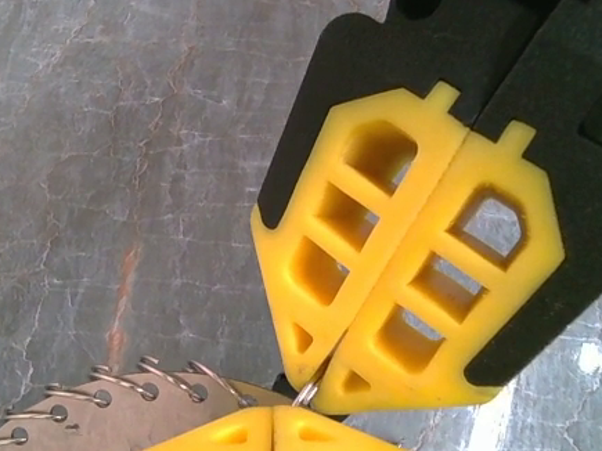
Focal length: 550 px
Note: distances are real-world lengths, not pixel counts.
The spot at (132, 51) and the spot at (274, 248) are 20.0 centimeters apart.
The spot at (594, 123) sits 6.6 centimeters from the camera.
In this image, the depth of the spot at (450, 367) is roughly 8.7 centimeters.
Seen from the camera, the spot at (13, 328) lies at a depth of 18.8 centimeters.
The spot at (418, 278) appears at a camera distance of 8.8 centimeters.
